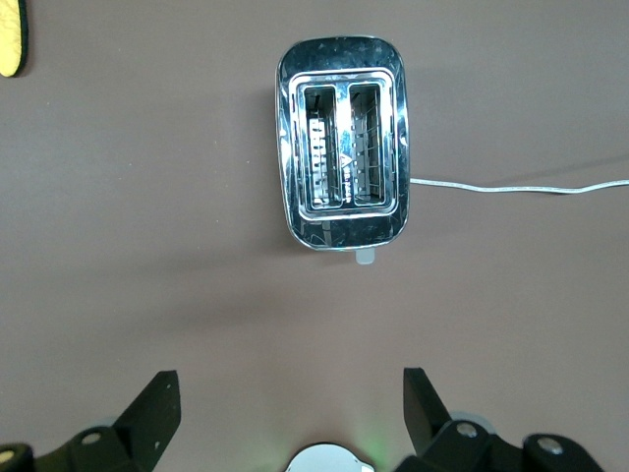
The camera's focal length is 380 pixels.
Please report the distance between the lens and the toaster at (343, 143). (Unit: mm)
The toaster at (343, 143) has a depth from the camera of 445 millimetres.
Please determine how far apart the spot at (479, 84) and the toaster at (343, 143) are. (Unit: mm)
Between the spot at (479, 84) and the toaster at (343, 143), the distance is 315 millimetres.
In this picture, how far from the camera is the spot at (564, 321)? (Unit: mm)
The z-distance from the camera to the spot at (564, 321) is 684 millimetres.
